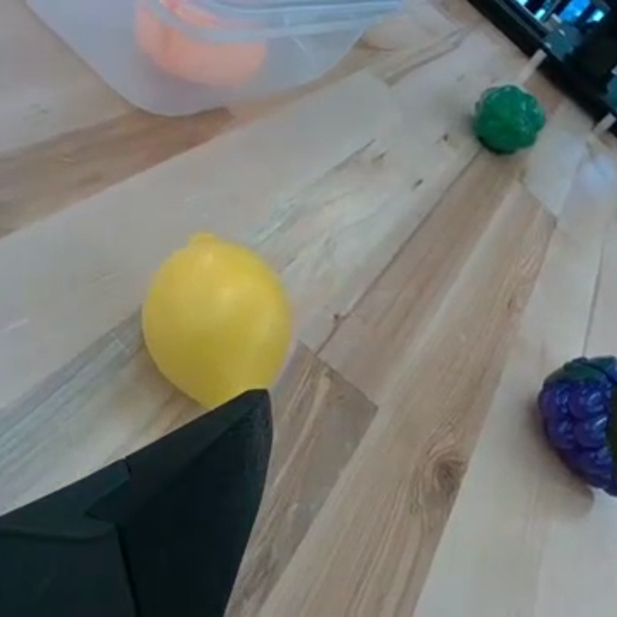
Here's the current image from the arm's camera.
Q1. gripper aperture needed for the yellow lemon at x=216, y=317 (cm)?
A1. 4.6 cm

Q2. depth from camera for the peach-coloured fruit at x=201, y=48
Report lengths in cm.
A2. 20.4 cm

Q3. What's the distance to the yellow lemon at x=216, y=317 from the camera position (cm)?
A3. 15.3 cm

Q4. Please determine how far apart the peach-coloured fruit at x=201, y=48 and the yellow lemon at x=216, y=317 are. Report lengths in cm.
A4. 11.4 cm

